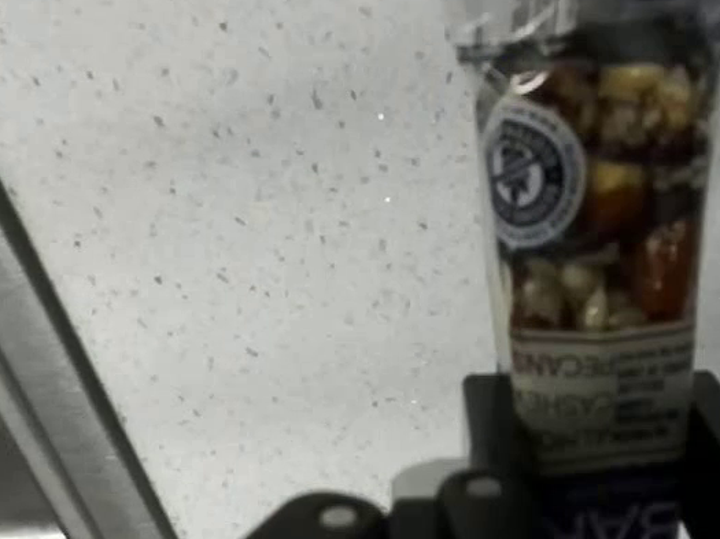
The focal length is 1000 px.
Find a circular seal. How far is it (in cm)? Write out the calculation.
Position in the image: (531, 151)
Endpoints: (522, 99), (549, 242)
Span in pixels = sqrt((549 - 522)**2 + (242 - 99)**2) = 146 px
Real span ~ 1.9 cm
Depth = focal length * real span / span in pixels = 1000 * 1.9 / 146 = 13.0 cm
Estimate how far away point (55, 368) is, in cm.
34.2
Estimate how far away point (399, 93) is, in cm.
26.9
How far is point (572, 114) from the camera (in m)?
0.125
